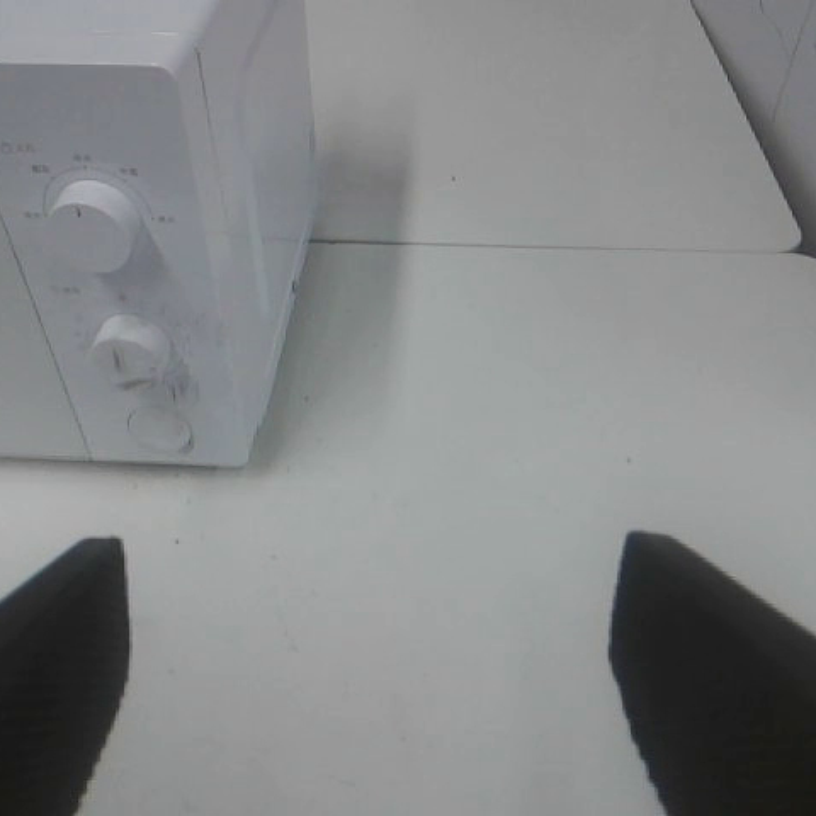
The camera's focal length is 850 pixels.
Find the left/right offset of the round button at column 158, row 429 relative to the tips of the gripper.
Left 11.0 cm.
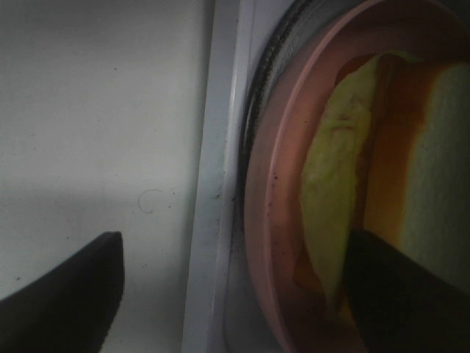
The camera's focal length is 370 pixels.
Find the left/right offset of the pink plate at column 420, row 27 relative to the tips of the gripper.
Right 9.7 cm.
